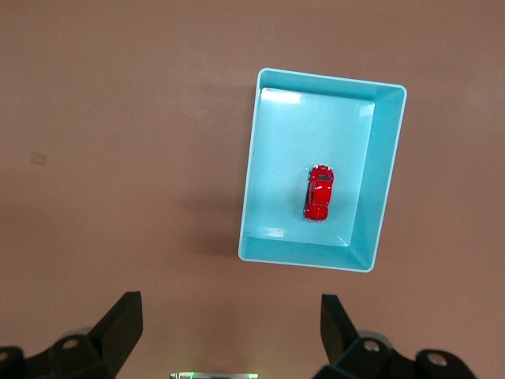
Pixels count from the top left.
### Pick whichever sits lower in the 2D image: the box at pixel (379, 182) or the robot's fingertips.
the robot's fingertips

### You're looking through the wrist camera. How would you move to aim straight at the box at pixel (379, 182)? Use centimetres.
right by 23.4, up by 3.1

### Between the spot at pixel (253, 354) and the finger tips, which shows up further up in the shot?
the finger tips

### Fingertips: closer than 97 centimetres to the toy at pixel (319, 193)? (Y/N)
Y

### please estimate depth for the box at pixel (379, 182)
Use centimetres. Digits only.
53.3

